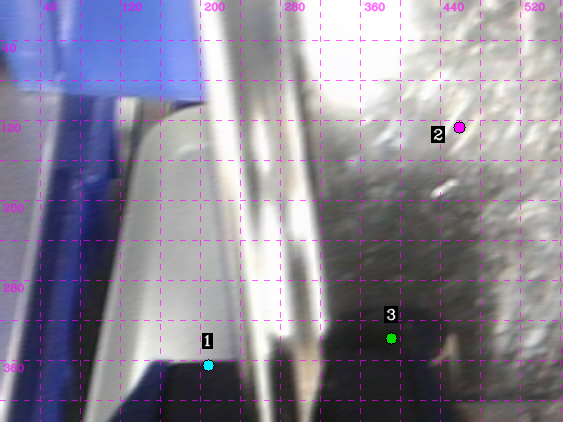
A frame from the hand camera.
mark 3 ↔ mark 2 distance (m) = 0.039
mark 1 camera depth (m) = 0.113
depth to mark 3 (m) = 0.166
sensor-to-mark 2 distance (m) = 0.161
